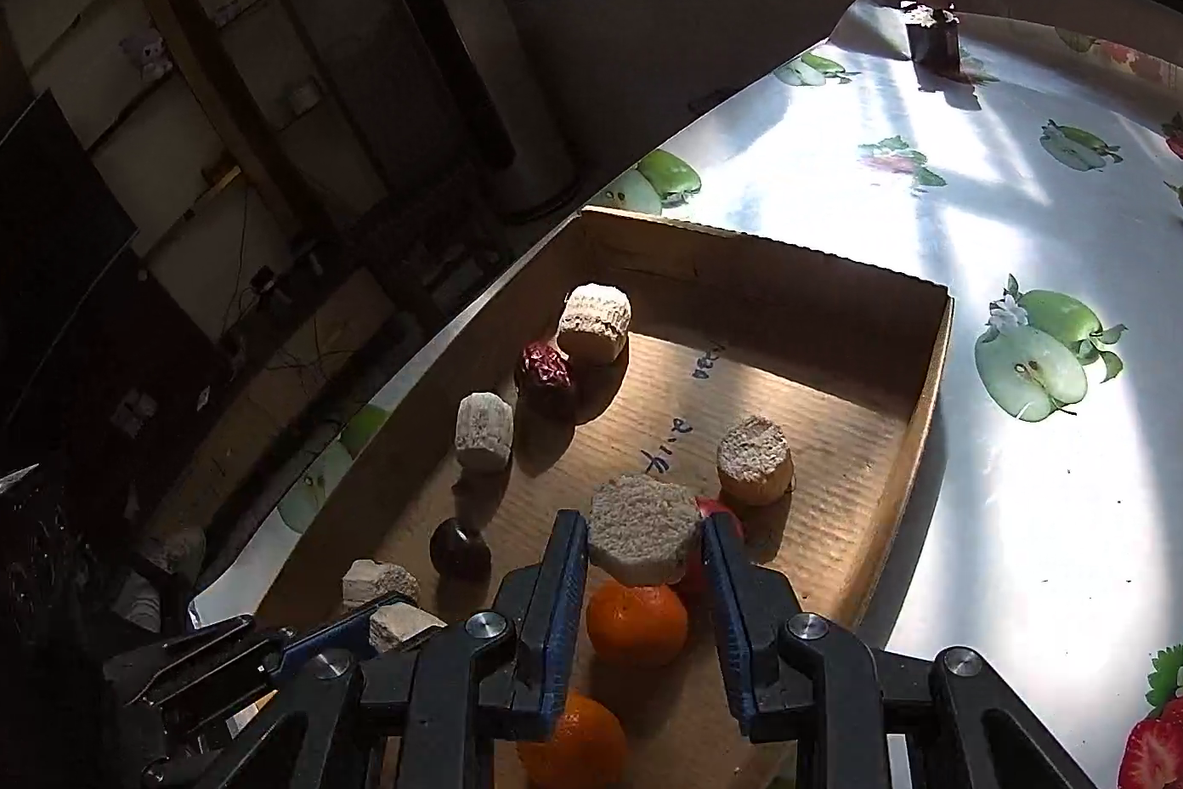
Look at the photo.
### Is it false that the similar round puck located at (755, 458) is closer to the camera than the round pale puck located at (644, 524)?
yes

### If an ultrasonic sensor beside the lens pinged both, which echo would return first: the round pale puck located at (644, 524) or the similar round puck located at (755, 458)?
the round pale puck

